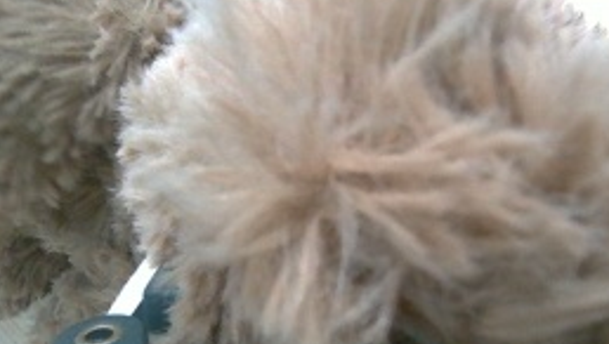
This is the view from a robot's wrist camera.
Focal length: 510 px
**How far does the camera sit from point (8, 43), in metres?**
0.147m

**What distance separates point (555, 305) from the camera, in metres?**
0.056m

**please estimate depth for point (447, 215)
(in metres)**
0.060m

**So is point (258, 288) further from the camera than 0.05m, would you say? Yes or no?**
yes

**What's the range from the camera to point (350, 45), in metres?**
0.073m

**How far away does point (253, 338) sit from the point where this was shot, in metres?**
0.066m

